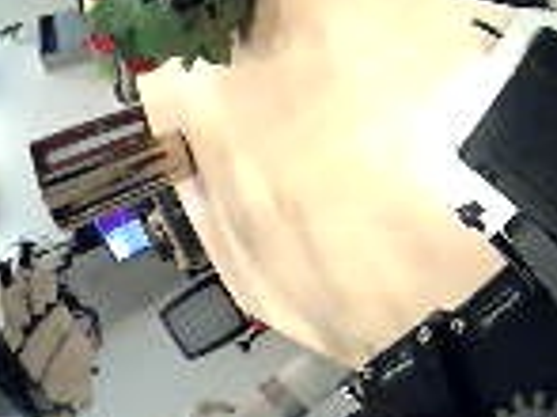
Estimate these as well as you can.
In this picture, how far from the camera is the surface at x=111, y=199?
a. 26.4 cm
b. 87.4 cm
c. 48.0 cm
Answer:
c. 48.0 cm
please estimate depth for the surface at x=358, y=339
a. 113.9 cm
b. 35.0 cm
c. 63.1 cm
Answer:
b. 35.0 cm
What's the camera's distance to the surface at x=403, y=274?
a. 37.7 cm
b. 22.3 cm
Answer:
b. 22.3 cm
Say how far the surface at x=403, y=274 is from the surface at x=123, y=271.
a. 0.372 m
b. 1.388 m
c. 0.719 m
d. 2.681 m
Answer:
d. 2.681 m
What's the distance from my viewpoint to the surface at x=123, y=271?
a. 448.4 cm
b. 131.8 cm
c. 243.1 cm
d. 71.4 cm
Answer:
c. 243.1 cm
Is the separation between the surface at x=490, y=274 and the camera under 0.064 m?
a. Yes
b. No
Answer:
b. No
